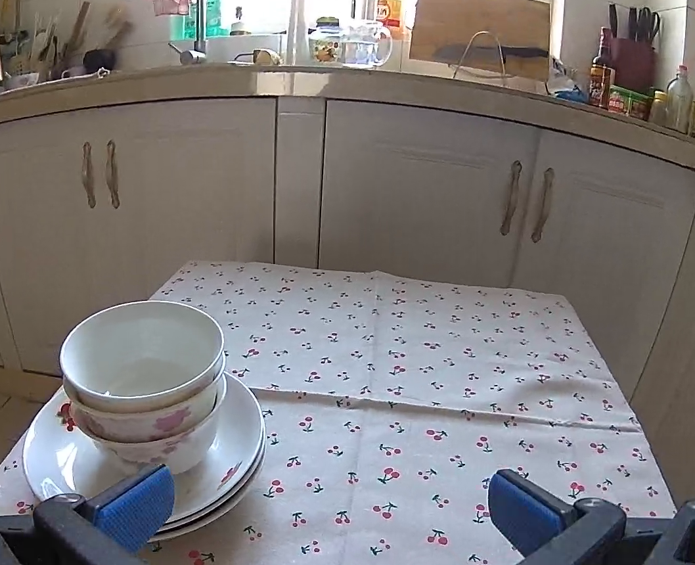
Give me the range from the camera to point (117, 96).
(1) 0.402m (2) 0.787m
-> (2) 0.787m
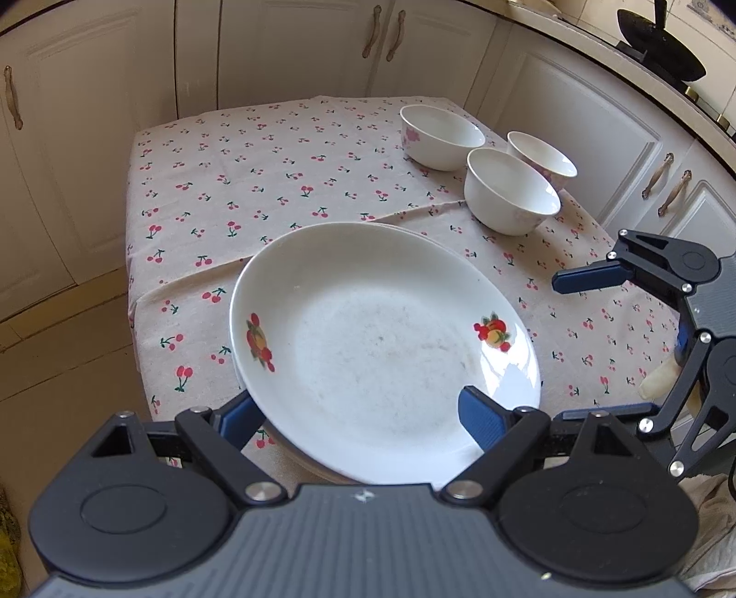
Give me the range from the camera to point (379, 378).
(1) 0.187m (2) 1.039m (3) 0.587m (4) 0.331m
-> (1) 0.187m
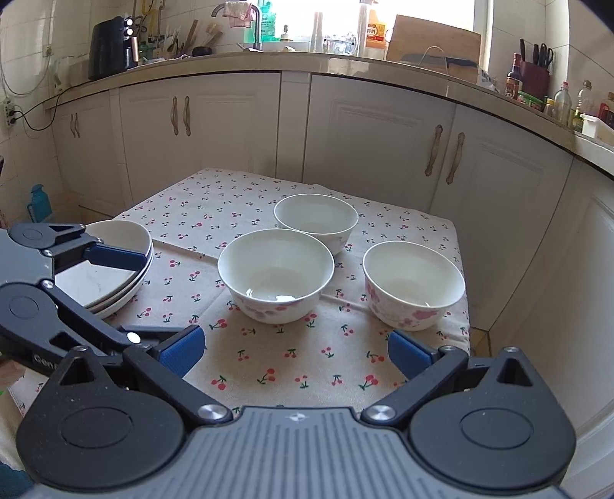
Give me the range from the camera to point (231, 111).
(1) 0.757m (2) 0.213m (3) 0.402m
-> (1) 0.757m
